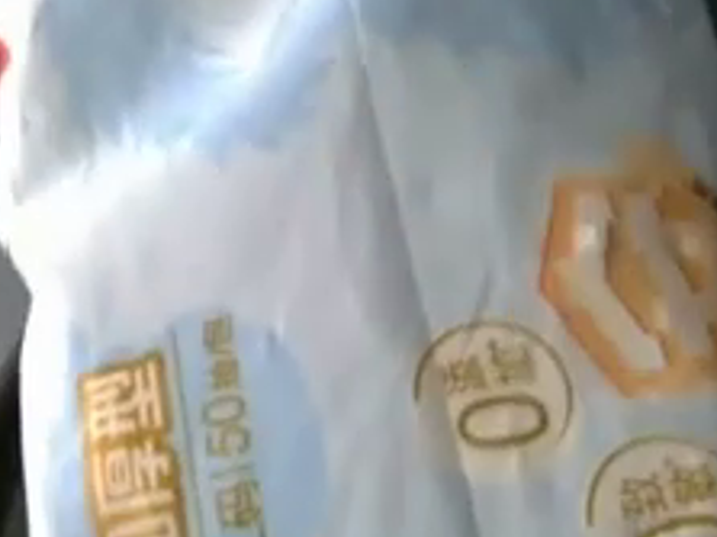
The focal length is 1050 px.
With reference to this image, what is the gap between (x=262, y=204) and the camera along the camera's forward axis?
80 mm

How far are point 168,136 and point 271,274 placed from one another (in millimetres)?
16

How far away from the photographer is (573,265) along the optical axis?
3.07 inches

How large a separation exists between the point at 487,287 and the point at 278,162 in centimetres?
1.8

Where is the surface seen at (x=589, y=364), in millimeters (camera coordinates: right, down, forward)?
(16, 7, 76)

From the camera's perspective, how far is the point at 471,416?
0.244ft

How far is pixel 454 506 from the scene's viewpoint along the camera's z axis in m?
0.07

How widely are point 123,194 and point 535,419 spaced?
0.119 ft

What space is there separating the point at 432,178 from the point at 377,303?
1.0 cm

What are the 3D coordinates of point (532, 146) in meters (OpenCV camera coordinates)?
(0.013, -0.009, 0.080)

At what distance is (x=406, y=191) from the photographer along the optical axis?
0.08 m

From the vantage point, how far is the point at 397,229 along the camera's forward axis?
7.8cm

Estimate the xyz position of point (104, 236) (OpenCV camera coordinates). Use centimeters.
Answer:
(-2.0, -0.3, 8.2)

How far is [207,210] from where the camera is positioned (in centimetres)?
8.0

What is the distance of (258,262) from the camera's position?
0.257 ft

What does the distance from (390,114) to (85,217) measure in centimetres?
2.6

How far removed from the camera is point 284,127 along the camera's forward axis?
0.266 ft
